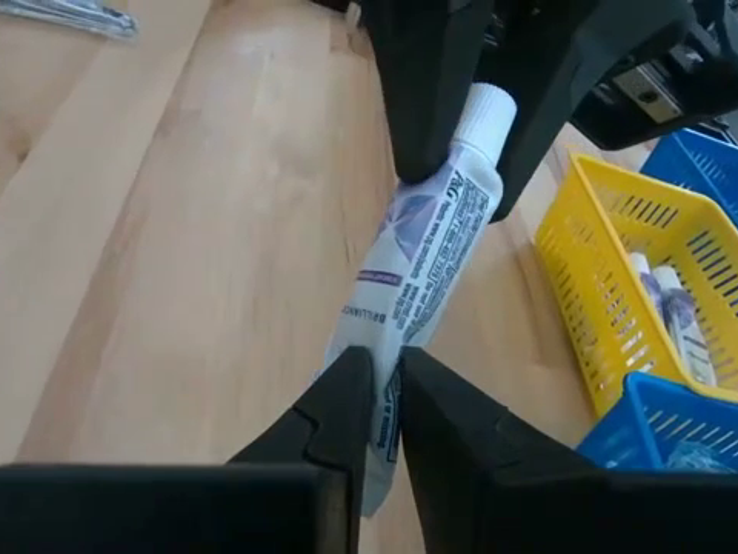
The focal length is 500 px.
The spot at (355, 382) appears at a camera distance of 8 cm.
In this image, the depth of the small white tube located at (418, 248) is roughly 11 cm.
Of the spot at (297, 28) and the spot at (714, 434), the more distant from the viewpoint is the spot at (297, 28).
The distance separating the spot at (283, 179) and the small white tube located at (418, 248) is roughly 18 cm.
